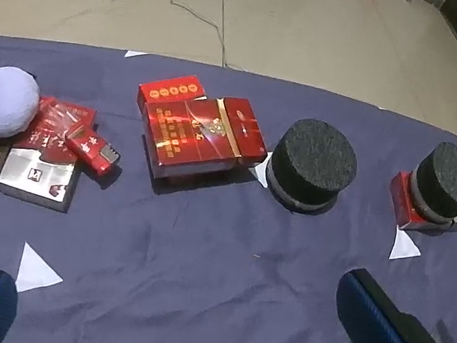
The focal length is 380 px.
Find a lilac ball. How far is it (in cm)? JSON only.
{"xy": [6, 110], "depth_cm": 25.7}
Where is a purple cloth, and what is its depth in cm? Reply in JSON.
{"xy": [179, 271], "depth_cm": 27.5}
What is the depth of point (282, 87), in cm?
38.6
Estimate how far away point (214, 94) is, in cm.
36.1
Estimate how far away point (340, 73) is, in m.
1.16
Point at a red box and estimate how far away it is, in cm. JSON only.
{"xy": [201, 138], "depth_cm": 27.8}
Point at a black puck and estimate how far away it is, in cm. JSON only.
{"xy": [312, 165], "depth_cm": 27.9}
